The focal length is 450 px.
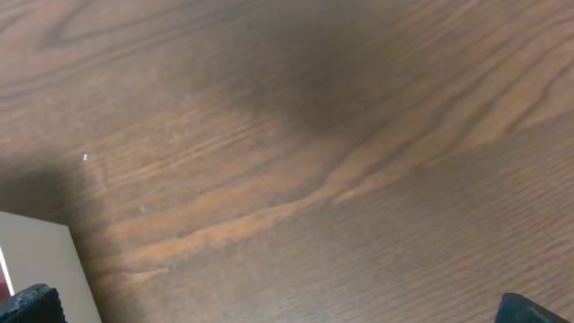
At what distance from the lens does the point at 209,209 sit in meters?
0.358

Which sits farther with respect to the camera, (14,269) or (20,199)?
(20,199)

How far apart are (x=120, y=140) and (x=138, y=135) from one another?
0.016m

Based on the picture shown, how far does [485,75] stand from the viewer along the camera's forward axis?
0.366 m

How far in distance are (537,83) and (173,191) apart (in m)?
0.304

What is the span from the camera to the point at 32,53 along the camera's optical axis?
41.6 cm

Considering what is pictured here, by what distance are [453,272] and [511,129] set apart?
12.1 cm

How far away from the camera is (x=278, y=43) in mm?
392

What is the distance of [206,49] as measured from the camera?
0.398m

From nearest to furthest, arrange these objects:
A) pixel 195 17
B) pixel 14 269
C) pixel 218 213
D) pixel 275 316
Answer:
pixel 14 269 → pixel 275 316 → pixel 218 213 → pixel 195 17

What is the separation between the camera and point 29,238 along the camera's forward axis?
0.306 metres

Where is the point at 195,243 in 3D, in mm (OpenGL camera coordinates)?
(-73, -65, -352)

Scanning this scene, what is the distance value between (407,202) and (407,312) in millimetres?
81

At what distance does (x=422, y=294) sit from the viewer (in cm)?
32.6

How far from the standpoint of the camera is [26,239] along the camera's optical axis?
30.1cm

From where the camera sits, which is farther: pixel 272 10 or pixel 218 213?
pixel 272 10

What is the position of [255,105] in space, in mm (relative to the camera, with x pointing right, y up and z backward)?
(-27, 47, -379)

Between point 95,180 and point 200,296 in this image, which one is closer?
point 200,296

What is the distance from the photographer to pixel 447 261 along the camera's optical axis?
0.330 meters

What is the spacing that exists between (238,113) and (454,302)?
0.726 ft

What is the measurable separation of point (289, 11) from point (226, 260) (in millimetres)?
222

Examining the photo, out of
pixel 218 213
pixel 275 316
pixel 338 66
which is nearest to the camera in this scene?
pixel 275 316

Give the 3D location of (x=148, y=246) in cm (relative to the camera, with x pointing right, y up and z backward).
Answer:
(-11.1, -6.8, -35.5)
